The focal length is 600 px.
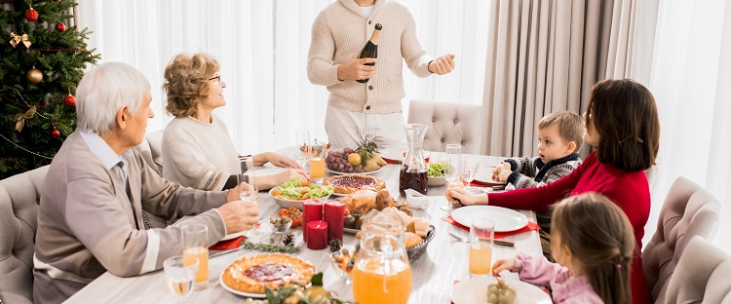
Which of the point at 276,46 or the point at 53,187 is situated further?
the point at 276,46

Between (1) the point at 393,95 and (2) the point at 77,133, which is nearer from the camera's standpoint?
(2) the point at 77,133

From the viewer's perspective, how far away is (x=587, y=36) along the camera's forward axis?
3535 millimetres

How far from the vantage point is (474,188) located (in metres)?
2.20

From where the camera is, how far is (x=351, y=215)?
1.69m

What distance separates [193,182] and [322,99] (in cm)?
219

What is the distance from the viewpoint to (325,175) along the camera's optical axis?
2.38m

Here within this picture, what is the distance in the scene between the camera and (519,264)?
145 cm

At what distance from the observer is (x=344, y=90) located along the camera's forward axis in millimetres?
3031

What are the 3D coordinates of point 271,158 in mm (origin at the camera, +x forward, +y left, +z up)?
(2463, 383, -26)

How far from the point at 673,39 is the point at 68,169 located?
2.81 m

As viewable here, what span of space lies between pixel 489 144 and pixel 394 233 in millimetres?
2821

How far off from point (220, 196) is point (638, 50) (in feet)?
7.94

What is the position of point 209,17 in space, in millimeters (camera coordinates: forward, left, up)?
(4344, 1125, 971)

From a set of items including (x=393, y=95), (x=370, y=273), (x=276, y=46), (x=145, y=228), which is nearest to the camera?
(x=370, y=273)

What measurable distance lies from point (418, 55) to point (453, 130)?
0.48 meters

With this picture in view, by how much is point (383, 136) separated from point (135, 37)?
2432 mm

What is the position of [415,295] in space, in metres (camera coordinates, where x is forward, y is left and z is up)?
(1.32, -0.11, -0.31)

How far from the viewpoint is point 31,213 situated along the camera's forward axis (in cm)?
177

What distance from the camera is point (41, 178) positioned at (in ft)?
6.01

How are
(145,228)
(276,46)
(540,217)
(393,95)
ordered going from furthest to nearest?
(276,46)
(393,95)
(540,217)
(145,228)

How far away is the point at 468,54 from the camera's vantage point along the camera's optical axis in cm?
385

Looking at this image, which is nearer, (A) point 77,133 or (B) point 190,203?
(A) point 77,133
